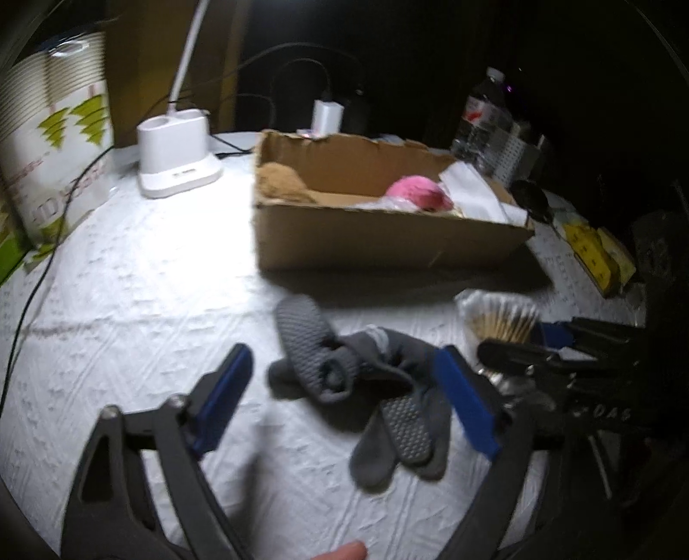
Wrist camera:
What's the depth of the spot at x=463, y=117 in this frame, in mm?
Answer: about 383 mm
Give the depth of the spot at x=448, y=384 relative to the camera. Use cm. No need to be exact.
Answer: about 10 cm
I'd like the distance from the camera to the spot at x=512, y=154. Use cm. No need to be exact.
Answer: about 42 cm
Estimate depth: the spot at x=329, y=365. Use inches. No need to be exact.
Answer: about 5 in
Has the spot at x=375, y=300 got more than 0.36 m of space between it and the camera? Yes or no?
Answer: no
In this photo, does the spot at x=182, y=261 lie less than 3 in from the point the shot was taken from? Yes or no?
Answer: no
